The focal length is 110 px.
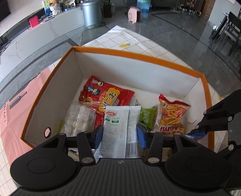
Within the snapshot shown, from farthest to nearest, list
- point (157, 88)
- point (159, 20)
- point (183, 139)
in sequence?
point (159, 20) → point (157, 88) → point (183, 139)

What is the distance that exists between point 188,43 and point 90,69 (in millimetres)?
1556

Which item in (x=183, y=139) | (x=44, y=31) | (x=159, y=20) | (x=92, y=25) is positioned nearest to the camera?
(x=183, y=139)

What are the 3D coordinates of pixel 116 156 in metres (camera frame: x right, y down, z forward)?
(-0.006, 0.071, 0.130)

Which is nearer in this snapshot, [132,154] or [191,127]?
[132,154]

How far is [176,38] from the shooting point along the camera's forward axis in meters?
1.210

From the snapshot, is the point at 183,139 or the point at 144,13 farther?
the point at 144,13

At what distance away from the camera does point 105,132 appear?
0.147 m

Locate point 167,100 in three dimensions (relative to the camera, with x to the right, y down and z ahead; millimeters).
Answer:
(94, 0, 217)

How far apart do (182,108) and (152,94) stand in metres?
0.091

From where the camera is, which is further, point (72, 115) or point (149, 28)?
point (149, 28)

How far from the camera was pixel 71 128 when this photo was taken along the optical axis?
7.92 inches

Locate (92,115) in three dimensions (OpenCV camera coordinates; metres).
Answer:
(-0.055, 0.030, 0.217)

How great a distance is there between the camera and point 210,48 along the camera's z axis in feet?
4.106

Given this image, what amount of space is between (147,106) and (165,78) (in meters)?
0.078

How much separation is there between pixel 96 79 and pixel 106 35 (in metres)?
0.276

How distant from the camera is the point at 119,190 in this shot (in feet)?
0.126

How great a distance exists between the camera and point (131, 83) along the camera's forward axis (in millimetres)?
270

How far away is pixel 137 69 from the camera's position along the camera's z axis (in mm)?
227

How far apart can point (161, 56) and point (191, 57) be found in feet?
3.317

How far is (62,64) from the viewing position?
0.190m

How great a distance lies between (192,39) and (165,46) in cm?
71.1

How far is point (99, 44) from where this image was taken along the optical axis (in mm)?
377
